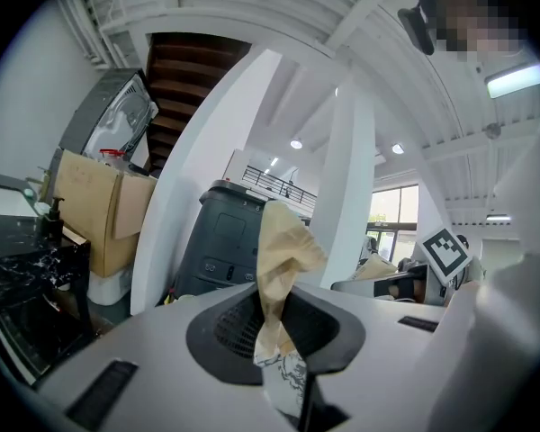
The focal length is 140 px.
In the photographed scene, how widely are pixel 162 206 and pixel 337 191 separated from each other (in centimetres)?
87.5

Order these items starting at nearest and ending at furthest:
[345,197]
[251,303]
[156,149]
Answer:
1. [251,303]
2. [345,197]
3. [156,149]

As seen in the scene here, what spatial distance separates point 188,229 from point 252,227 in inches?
26.46

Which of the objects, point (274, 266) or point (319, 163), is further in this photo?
point (319, 163)

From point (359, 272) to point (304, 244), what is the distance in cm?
15.7

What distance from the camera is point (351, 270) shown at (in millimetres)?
592

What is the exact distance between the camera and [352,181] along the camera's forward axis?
601 millimetres

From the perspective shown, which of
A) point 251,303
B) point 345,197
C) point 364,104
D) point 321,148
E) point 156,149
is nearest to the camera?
point 251,303

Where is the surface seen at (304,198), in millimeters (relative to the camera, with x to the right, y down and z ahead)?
(1751, -887, 6709)

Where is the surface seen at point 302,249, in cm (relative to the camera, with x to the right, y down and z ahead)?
(2.2, 2.3, 8.8)

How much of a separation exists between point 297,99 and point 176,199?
5.141 m

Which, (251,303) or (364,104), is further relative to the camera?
(364,104)

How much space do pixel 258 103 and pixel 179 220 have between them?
2729 mm

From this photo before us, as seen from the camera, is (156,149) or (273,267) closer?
(273,267)

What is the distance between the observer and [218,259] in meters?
0.704

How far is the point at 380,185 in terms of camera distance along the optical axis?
18.419 feet

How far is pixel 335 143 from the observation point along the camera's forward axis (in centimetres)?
79.2

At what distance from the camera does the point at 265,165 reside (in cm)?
606.0

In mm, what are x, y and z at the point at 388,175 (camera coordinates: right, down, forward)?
(5501, -1842, 5002)

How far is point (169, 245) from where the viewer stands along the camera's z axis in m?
0.733

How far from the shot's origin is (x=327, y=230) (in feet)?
2.065

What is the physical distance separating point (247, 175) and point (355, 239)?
5998mm

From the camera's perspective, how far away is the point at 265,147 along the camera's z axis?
5.462 meters
